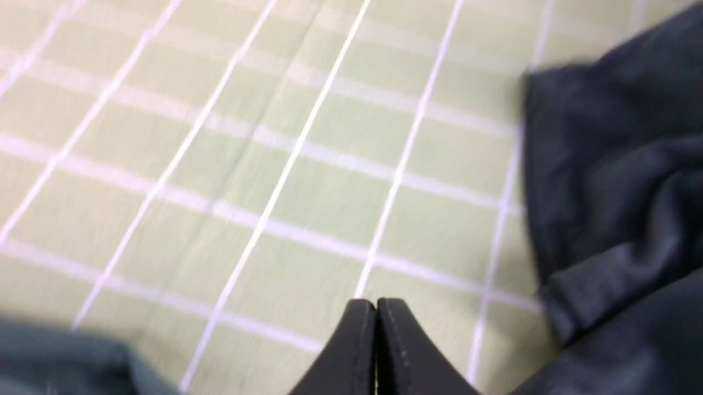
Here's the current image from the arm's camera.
With the spot at [341, 305] set to zero depth, the spot at [236, 43] sits at 0.067 meters.
Seen from the camera, the spot at [251, 286] lies at a depth of 0.191 meters.
The z-distance from the camera to the spot at [601, 269] is 0.181 meters.
The Euclidean distance from the spot at [601, 269] to the spot at [563, 255] measures 0.020 meters.
Seen from the camera, the spot at [563, 255] lies at a depth of 0.199 meters.
The depth of the spot at [662, 200] is 0.181 meters.
The distance from the camera to the spot at [450, 331] is 0.182 meters.
